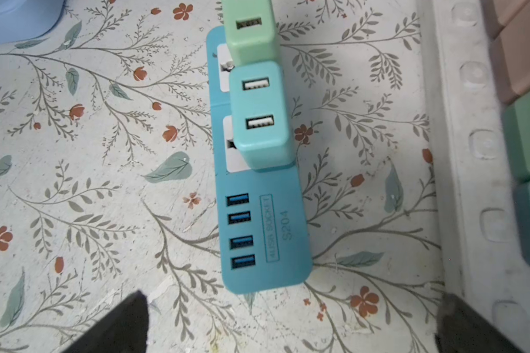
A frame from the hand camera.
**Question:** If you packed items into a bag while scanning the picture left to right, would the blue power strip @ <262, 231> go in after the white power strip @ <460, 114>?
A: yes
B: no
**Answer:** B

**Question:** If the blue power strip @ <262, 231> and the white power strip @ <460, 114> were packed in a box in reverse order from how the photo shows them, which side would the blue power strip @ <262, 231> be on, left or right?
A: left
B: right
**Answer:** B

